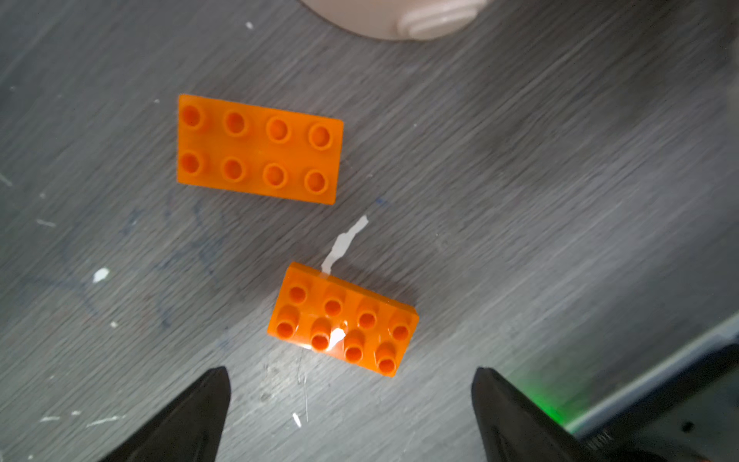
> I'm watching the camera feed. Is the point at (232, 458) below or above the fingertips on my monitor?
Below.
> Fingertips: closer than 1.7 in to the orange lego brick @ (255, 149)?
No.
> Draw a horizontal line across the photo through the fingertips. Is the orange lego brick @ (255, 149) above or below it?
Above.
